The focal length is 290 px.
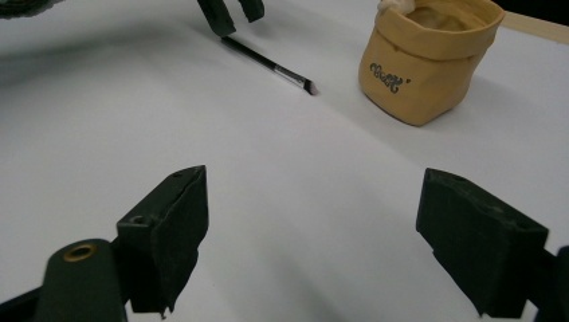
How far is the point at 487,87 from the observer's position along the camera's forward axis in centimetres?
25.2

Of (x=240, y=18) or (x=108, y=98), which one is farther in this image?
(x=240, y=18)

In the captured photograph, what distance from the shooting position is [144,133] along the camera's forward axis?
0.809 feet

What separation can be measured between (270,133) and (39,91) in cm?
26.0

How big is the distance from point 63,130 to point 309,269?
0.813 feet

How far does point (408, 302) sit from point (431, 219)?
0.259ft

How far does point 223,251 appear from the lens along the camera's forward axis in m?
0.172

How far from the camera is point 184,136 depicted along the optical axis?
0.240m

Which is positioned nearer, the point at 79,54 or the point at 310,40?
the point at 310,40

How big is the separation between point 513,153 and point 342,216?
13.2 cm

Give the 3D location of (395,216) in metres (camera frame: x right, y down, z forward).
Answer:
(0.068, 0.034, 0.178)

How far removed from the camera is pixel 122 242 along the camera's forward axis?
0.208ft

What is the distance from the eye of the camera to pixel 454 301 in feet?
0.475

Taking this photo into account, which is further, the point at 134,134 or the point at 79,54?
the point at 79,54

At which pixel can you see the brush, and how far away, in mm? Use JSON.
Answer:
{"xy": [269, 63], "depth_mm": 294}

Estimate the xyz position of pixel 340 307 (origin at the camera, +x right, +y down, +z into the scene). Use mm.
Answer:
(28, 75, 147)

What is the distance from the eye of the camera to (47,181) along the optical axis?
221 mm

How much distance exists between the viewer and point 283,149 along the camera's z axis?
0.724ft
